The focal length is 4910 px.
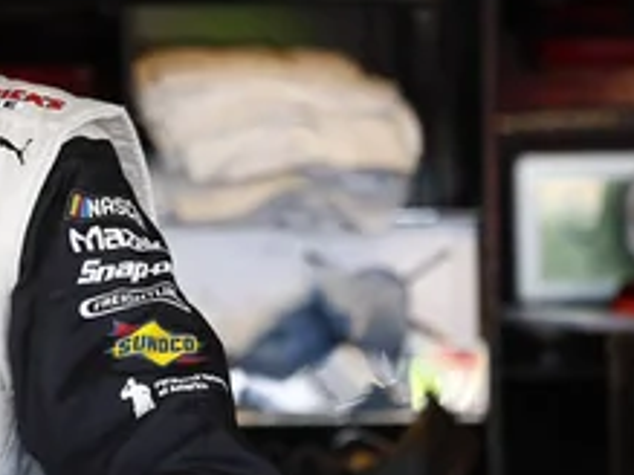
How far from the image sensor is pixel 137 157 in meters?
4.22

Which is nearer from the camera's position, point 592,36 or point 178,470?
point 178,470

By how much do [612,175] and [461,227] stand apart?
139 centimetres

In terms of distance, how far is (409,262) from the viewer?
27.2ft

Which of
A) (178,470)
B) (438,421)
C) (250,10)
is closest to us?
(178,470)

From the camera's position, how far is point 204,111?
8.20 m

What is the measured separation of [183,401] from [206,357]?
4.4 inches

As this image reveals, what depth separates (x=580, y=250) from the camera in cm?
962

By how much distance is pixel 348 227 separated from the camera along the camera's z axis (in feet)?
26.9

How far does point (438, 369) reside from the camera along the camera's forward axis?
830 cm

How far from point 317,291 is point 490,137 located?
57 cm

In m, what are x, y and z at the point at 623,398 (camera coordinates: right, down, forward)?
(0.44, 0.23, 7.05)

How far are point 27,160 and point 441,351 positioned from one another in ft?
14.1

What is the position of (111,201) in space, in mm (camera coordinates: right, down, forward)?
(-168, -30, 4006)

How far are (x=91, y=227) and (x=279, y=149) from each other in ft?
13.8

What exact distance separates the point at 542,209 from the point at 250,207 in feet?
5.27

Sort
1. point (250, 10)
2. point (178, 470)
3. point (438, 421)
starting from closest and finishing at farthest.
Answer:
1. point (178, 470)
2. point (438, 421)
3. point (250, 10)

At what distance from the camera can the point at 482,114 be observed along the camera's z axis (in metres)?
8.49

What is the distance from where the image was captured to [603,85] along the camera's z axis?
9.66m

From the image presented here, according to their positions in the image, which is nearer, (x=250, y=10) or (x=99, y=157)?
(x=99, y=157)

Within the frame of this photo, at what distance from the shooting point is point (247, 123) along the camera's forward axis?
819 cm

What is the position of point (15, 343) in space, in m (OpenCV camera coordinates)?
(-0.24, 0.09, 3.96)
